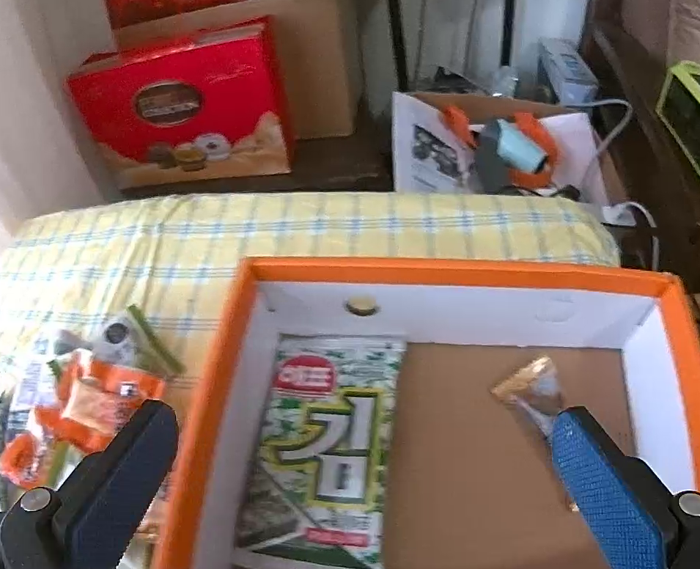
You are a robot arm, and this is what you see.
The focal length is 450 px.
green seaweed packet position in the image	x=328, y=448
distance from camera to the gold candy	10 inches
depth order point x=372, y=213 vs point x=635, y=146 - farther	point x=635, y=146
